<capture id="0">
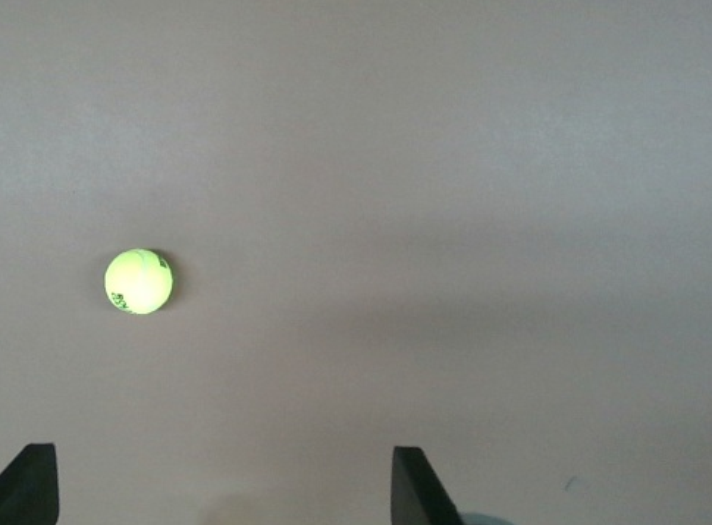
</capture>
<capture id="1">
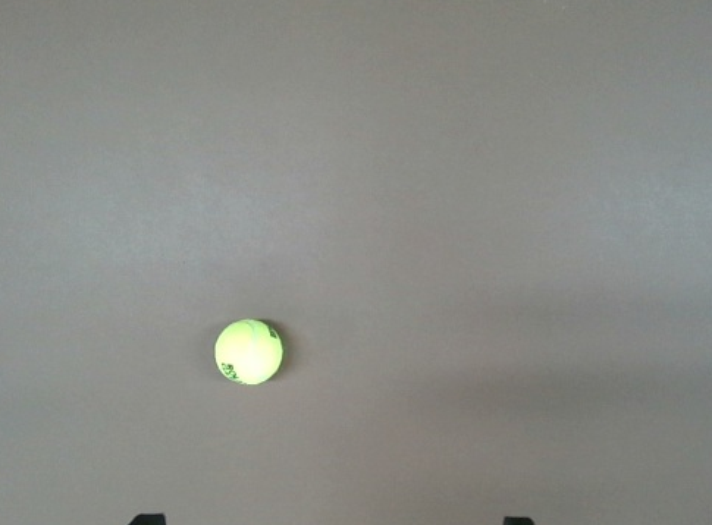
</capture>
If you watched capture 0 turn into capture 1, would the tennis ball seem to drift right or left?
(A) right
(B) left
(A)
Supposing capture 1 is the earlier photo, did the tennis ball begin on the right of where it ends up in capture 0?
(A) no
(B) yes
(B)
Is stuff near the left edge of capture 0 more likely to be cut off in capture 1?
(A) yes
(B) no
(B)
